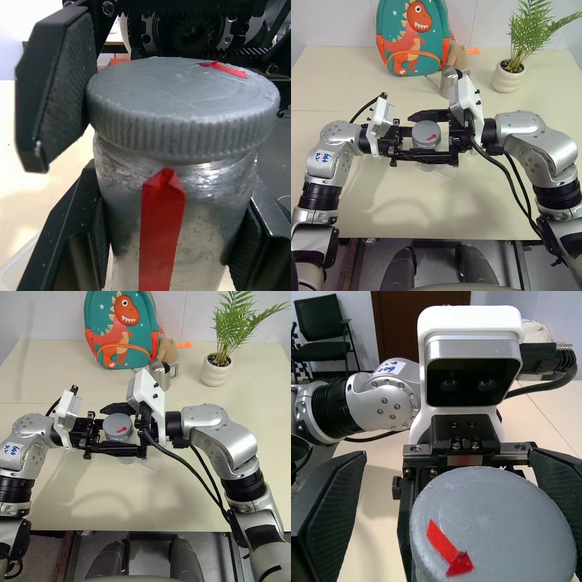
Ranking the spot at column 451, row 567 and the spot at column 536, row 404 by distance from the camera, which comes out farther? the spot at column 536, row 404
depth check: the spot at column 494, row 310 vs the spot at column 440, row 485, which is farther the spot at column 494, row 310
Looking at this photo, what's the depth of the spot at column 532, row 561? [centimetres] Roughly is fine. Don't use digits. seven centimetres
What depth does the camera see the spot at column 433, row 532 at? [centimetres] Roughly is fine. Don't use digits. seven centimetres
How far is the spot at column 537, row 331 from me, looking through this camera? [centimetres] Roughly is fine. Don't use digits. one hundred six centimetres
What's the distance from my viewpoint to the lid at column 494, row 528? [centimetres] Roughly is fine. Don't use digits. seven centimetres
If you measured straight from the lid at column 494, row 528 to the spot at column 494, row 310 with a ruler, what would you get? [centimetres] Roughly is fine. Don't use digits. nine centimetres
